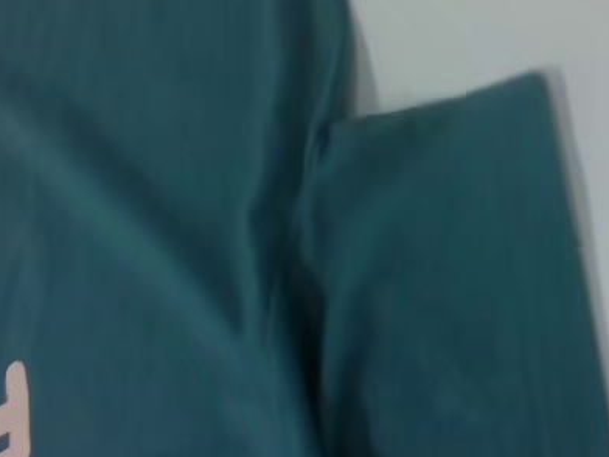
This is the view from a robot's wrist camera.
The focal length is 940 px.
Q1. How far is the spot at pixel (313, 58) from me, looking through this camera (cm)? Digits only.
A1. 35.1

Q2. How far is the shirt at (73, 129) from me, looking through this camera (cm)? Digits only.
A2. 42.9

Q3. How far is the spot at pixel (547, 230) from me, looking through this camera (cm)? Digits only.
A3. 27.3

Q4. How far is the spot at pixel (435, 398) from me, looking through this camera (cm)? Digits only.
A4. 28.1

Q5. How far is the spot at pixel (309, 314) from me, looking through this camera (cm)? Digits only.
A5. 31.6

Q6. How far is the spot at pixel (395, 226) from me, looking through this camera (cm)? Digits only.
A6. 30.7

